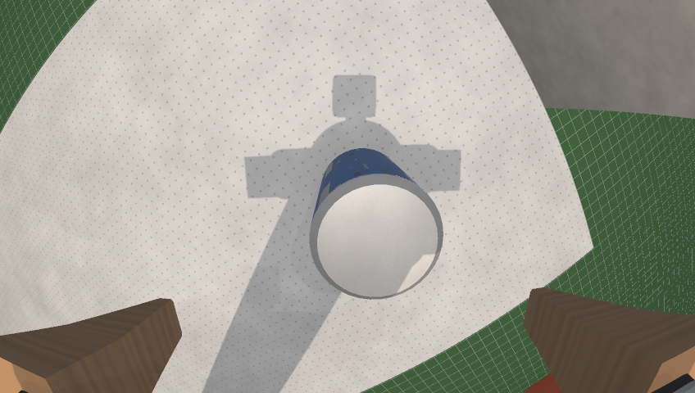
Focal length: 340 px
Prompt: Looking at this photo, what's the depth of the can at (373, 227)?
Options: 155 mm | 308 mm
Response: 155 mm

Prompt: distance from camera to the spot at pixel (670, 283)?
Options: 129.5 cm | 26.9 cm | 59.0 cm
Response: 129.5 cm

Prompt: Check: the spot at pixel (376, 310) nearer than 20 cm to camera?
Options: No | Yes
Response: No

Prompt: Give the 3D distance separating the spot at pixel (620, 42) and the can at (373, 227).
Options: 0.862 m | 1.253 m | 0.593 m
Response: 0.593 m

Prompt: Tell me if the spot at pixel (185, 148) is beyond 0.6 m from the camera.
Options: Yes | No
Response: No

